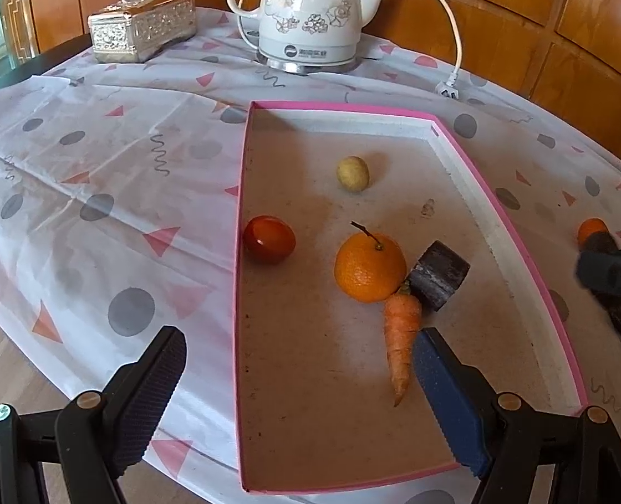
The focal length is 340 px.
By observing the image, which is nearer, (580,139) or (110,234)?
(110,234)

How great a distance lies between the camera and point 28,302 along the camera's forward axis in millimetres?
180

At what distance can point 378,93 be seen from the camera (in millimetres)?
350

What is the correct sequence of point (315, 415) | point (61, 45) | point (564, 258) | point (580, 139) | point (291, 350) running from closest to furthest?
1. point (315, 415)
2. point (291, 350)
3. point (564, 258)
4. point (580, 139)
5. point (61, 45)

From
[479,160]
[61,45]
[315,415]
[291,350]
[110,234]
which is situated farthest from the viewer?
[61,45]

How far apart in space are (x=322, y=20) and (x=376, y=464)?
455 millimetres

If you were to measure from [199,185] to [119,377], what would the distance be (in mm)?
196

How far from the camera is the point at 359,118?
0.309 metres

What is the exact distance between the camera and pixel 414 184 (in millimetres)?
276

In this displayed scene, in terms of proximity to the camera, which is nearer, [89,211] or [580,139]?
[89,211]

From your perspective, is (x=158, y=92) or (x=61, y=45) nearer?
(x=158, y=92)

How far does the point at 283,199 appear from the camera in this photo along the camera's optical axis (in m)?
0.246

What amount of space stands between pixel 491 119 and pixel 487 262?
0.231 m

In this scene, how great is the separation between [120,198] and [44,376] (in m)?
0.147

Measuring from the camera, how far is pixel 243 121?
318 mm

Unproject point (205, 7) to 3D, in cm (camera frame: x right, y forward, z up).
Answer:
(-21.6, 55.1, 50.8)

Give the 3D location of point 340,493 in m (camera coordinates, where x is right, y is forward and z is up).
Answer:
(0.016, 0.140, -0.122)

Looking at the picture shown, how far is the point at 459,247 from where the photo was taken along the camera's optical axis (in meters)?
0.236

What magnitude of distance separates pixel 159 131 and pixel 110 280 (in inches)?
6.97

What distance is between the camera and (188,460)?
0.148 m

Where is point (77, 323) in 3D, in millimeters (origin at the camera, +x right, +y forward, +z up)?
(-143, 172, -46)

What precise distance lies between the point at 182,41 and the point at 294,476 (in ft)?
2.068

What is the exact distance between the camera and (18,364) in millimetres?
565
